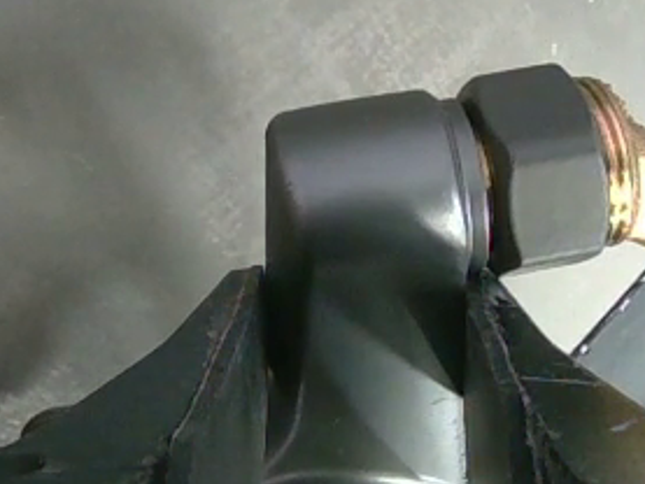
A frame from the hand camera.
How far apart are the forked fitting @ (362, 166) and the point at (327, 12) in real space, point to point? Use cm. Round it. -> 9 cm
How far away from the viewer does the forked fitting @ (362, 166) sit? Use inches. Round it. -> 5 in
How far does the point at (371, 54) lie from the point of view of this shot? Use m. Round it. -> 0.21 m
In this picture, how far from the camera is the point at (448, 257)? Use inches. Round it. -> 5 in
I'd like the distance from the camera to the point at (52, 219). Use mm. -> 185 mm
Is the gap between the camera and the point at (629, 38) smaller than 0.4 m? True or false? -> true
